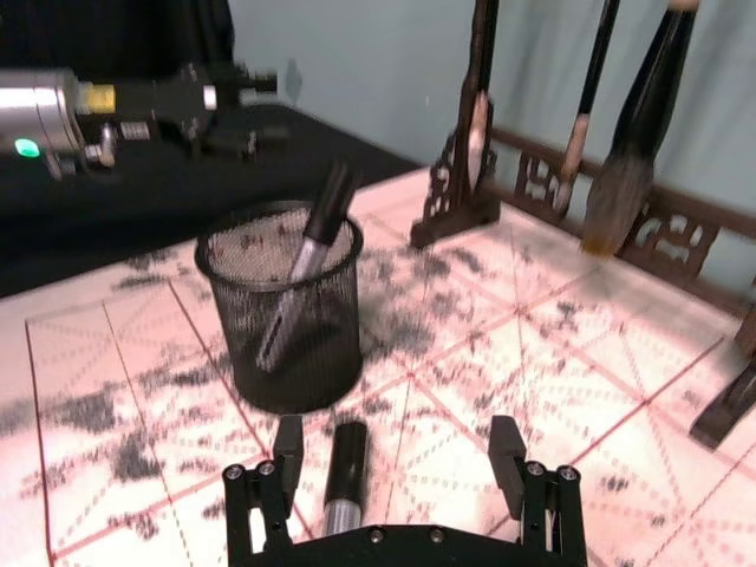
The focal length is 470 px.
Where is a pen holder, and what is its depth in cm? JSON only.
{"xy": [245, 254], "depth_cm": 29.6}
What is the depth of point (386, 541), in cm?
10.1
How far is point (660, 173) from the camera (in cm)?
36.4
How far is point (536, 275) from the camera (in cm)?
37.7
